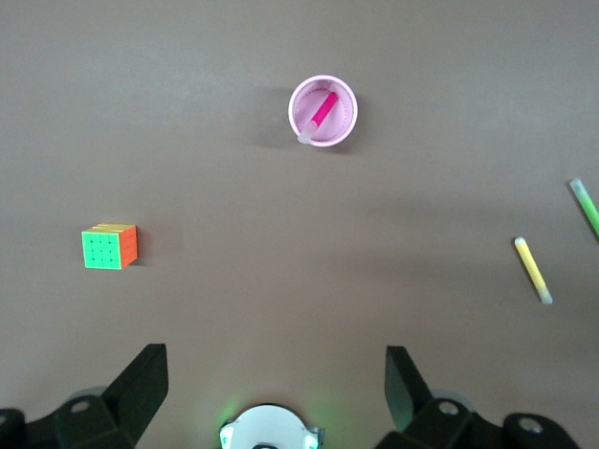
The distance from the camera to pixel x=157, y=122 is 594 millimeters.
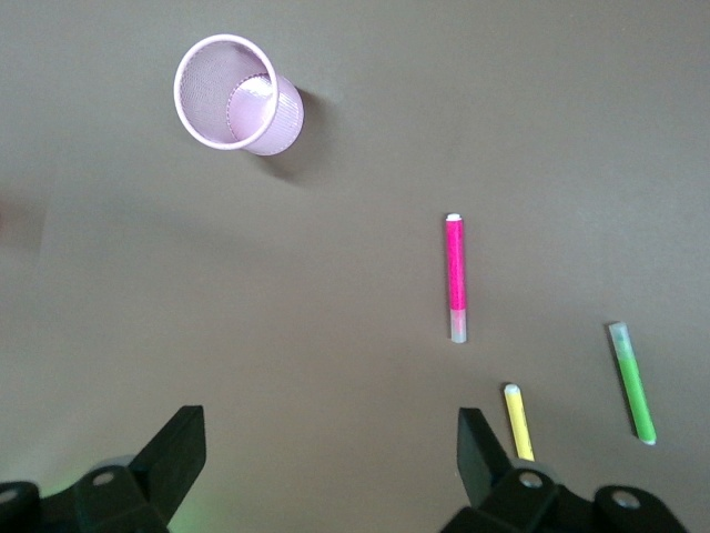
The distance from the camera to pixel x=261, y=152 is 411 millimeters.
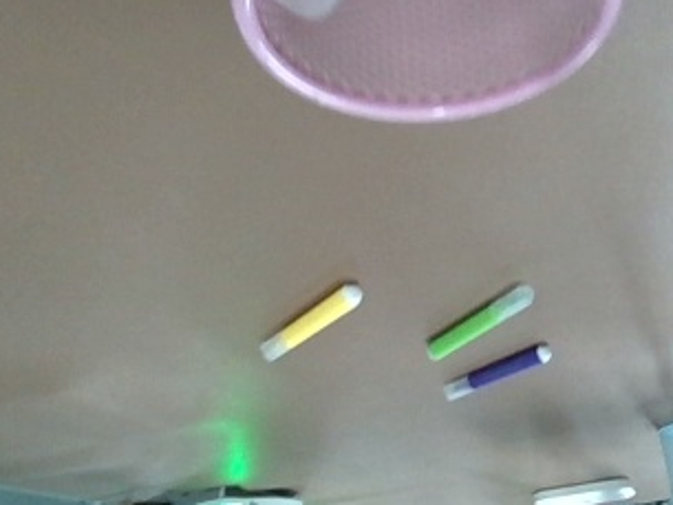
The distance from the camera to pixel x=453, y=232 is 516 millimeters.
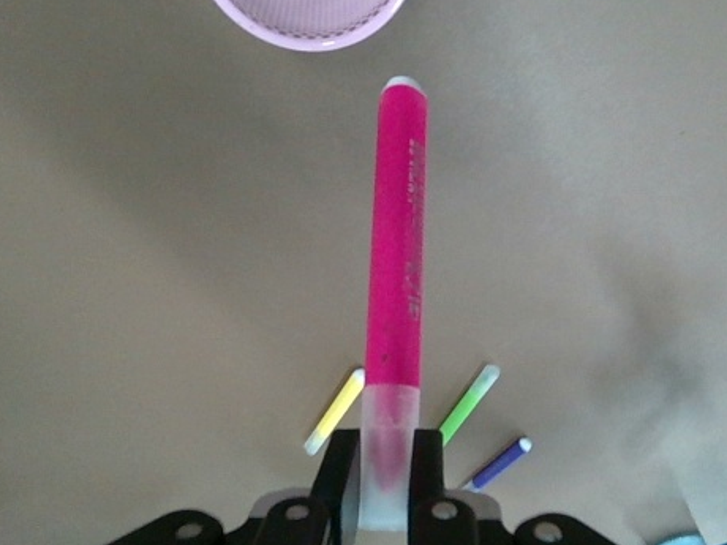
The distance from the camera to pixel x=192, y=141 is 402 millimeters.
